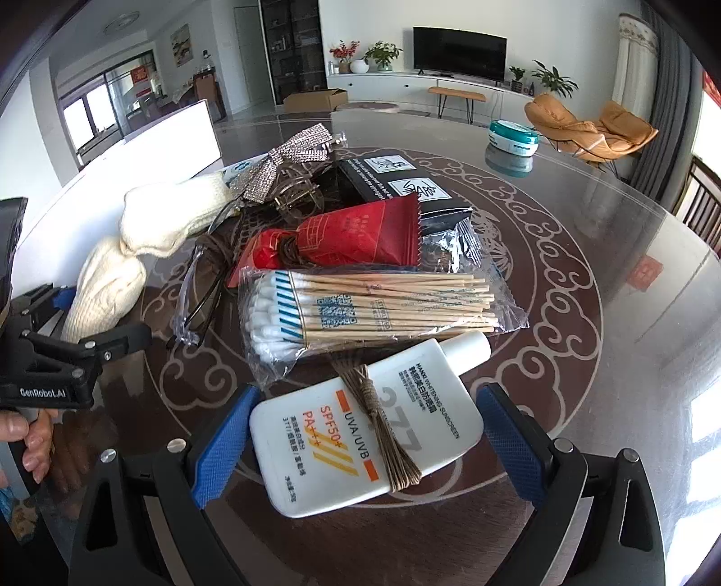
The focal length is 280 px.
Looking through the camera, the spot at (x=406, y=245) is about 12 cm away.
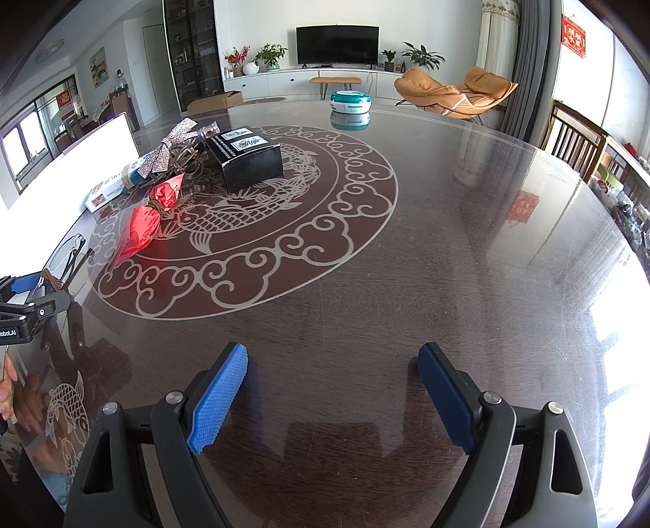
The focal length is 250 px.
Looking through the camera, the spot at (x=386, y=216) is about 18 cm away.
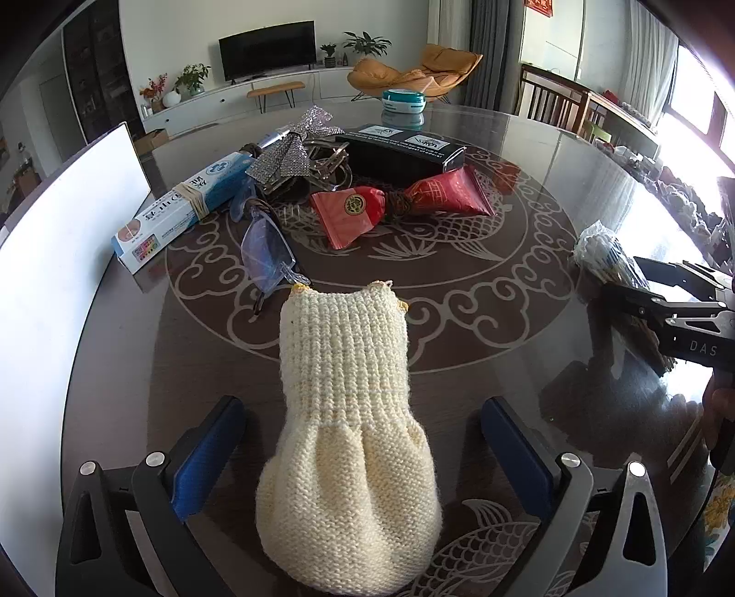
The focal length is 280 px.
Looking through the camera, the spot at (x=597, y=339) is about 13 cm away.
